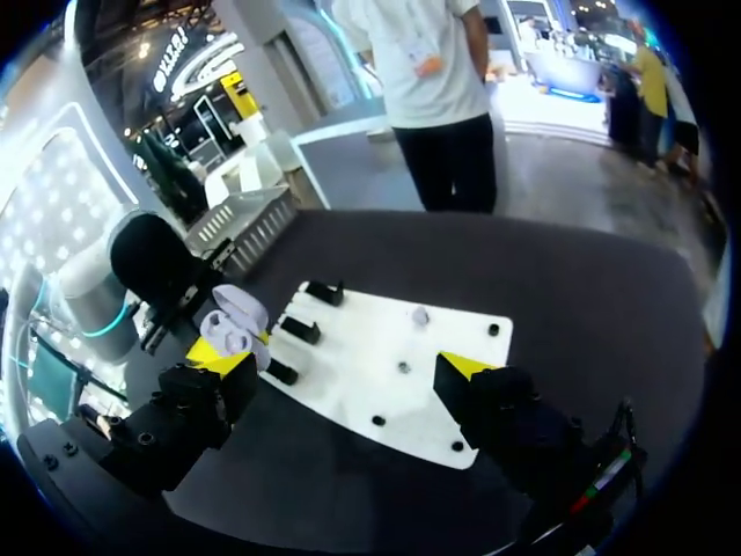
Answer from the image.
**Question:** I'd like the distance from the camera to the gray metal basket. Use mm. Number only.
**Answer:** 451

